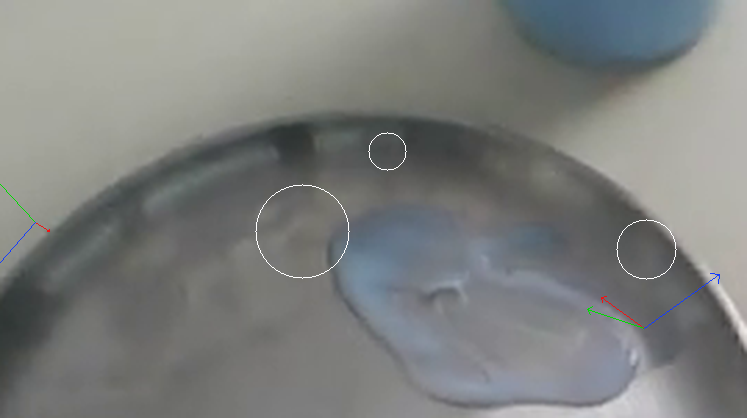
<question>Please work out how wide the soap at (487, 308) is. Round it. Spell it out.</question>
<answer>nine centimetres</answer>
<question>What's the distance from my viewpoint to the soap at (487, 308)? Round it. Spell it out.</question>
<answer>forty-five centimetres</answer>
